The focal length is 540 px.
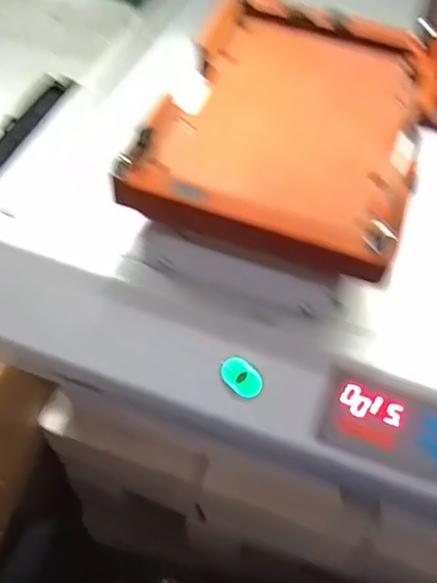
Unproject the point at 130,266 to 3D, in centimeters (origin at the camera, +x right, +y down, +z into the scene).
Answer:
(-5.4, -1.5, 33.1)

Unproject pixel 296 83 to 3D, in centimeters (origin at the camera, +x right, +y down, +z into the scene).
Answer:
(5.3, -13.9, 36.6)

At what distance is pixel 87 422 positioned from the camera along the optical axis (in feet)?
2.041

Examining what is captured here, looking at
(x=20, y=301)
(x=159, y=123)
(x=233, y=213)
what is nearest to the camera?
(x=233, y=213)

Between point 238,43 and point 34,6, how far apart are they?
0.522 m

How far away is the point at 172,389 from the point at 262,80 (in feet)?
0.702

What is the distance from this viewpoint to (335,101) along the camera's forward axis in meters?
0.357

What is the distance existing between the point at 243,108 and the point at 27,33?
1.874ft

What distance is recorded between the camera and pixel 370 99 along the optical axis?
356 mm

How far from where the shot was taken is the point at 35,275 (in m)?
0.357

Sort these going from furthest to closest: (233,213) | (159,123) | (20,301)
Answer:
(20,301)
(159,123)
(233,213)

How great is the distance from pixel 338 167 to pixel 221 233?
0.081m

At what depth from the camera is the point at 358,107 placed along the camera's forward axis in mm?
352

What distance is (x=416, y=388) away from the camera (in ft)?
0.981

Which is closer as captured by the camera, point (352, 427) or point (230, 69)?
point (352, 427)

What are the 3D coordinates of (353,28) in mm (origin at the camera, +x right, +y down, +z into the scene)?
(96, -187, 388)

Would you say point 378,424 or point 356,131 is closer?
point 378,424

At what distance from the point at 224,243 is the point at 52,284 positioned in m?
0.127

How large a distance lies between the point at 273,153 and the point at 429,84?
120 mm

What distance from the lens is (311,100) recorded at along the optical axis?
358mm

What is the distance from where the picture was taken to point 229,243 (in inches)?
12.03

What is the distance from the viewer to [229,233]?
299 millimetres
